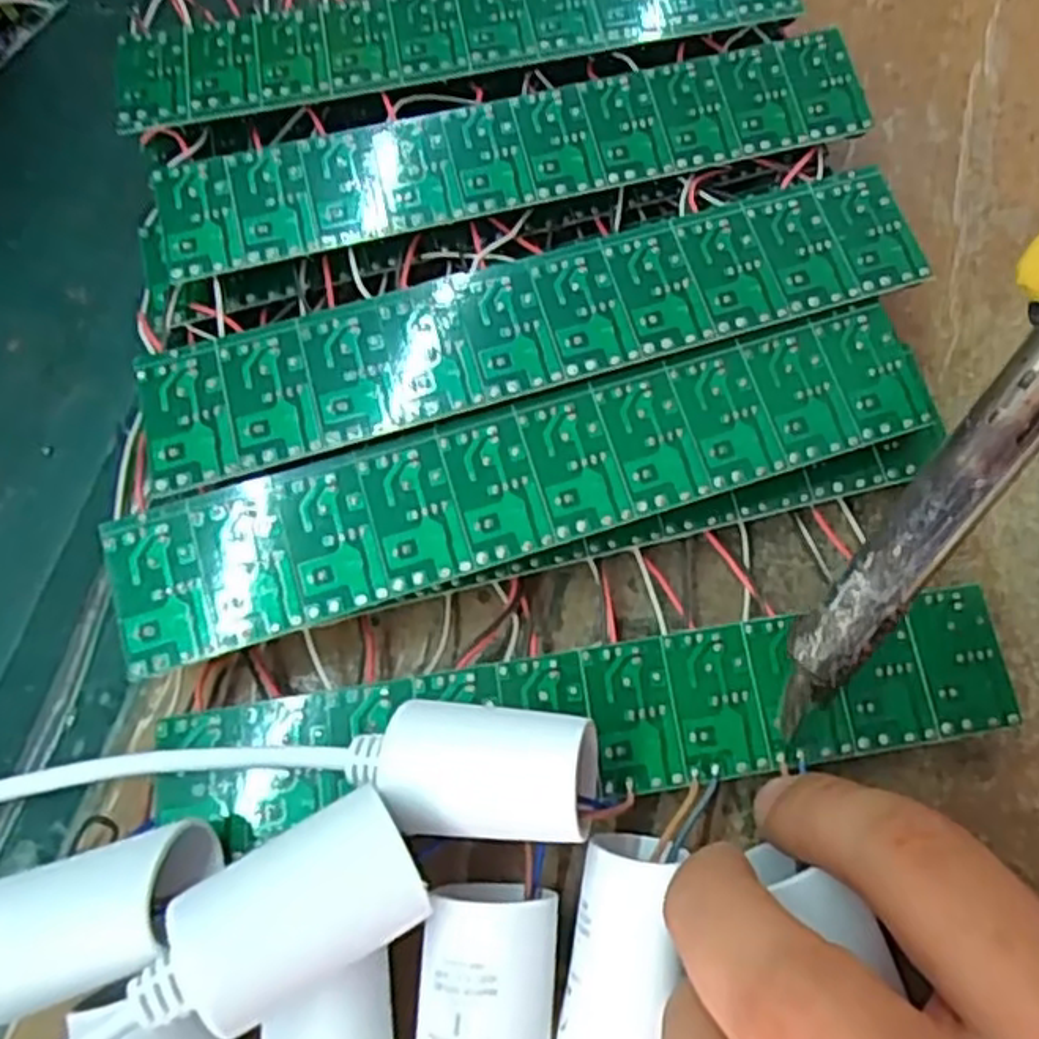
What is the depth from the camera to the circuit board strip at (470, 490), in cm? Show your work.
Opposite edges: (113, 600), (916, 369)
True size across the line of sight ≈ 20.7 cm
Size in the image = √((916 − 113)² + (600 − 369)²) = 836 px
Focal length ≈ 900 px
Distance from the camera = focal length × true size / size in the image = 900 × 20.7 / 836 = 22.3 cm
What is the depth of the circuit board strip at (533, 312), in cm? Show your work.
Opposite edges: (147, 428), (910, 227)
True size across the line of sight ≈ 20.4 cm
Size in the image = √((910 − 147)² + (428 − 227)²) = 789 px
Distance from the camera = focal length × true size / size in the image = 900 × 20.4 / 789 = 23.3 cm
